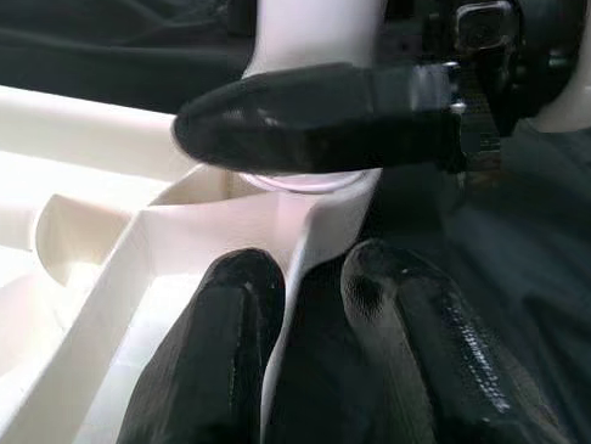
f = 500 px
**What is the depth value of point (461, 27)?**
5 in

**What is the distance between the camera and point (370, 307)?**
3 in

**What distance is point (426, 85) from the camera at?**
4 in

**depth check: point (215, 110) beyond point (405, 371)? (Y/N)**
Y

